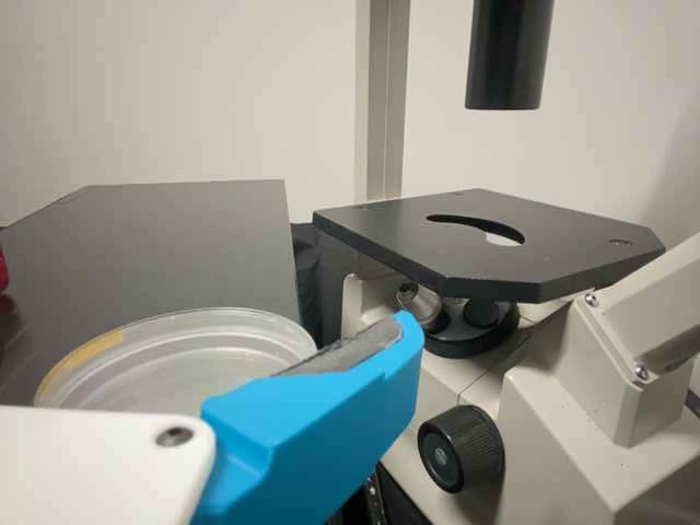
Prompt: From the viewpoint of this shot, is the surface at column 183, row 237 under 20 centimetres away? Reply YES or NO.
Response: NO

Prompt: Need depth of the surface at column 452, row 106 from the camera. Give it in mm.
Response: 937 millimetres

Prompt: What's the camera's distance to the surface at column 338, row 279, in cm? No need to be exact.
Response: 66 centimetres

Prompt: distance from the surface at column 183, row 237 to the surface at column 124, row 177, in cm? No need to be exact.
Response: 64 centimetres

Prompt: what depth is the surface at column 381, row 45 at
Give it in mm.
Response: 394 millimetres

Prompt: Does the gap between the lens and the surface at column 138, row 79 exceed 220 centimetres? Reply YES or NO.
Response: NO

